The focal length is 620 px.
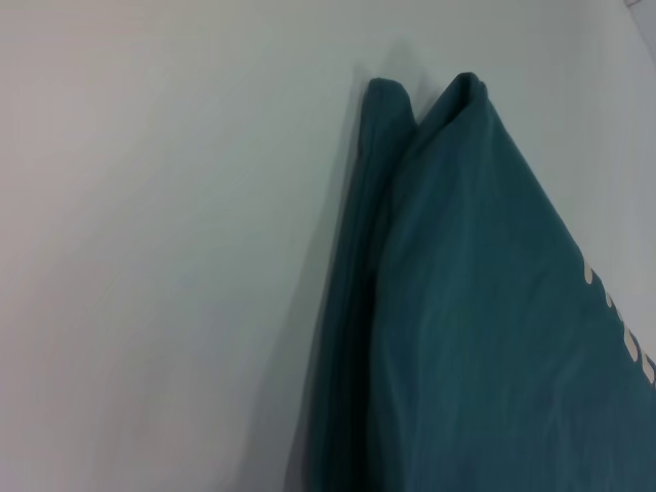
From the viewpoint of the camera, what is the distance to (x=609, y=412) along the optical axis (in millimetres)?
426

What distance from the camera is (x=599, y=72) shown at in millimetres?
684

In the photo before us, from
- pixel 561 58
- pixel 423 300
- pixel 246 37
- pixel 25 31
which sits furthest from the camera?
pixel 561 58

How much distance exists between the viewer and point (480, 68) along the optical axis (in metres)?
0.41

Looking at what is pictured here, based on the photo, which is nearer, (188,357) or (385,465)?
(188,357)

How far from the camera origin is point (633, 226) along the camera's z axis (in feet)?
2.04

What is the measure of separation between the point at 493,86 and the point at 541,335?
16.9cm

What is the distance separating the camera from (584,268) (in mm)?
452

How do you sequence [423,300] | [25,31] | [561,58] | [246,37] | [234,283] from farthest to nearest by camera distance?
1. [561,58]
2. [423,300]
3. [246,37]
4. [234,283]
5. [25,31]

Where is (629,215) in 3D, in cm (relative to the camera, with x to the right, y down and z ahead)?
(30.4, -3.4, 62.2)

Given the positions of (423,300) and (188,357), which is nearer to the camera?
(188,357)

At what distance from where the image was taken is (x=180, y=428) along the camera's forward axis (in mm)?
181

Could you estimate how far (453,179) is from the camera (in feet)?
1.07

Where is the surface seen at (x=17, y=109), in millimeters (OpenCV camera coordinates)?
(-80, -37, 167)

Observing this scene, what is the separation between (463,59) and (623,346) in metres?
0.25

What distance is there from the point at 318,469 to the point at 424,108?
0.21 m

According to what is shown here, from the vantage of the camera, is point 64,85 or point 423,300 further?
point 423,300

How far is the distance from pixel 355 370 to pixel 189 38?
0.14 m

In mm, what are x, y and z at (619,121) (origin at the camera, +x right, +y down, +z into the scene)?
(330, -143, 698)

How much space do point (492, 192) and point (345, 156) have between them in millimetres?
133

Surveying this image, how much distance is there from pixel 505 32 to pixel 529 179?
130 millimetres

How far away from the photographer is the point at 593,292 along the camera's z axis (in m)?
0.45

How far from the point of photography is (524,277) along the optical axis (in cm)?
37.7
